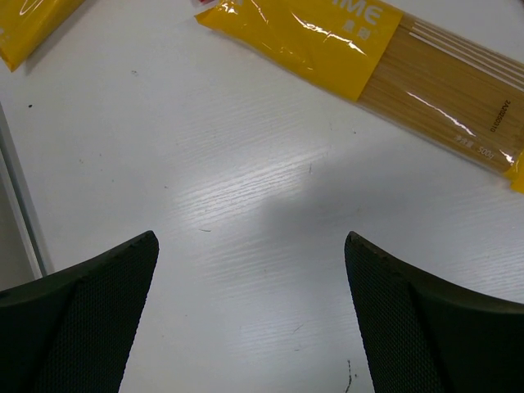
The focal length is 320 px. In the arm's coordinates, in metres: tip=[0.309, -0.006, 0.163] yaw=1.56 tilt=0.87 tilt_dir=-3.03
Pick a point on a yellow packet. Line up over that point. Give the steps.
Yellow packet: pixel (28, 20)
Spot straight below the gripper: (280, 214)
Gap right in the picture ≈ -0.237 m
Gap up in the picture ≈ 0.181 m
Picture right, in the arm's axes = (cos(yaw), sin(yaw)) = (cos(1.56), sin(1.56)) = (0.011, 1.000)
Picture up, in the arm's axes = (-sin(yaw), cos(yaw)) = (-1.000, 0.011)
Move = gap right × picture right + gap up × picture up = -0.237 × (0.011, 1.000) + 0.181 × (-1.000, 0.011) = (-0.184, -0.235) m
Target = tip + move = (0.309, -0.006) + (-0.184, -0.235) = (0.125, -0.241) m
Distance to move = √((-0.184)² + (-0.235)²) = 0.298 m
Lined up to begin with (within 0.02 m)? 0.298 ≥ 0.02, so no
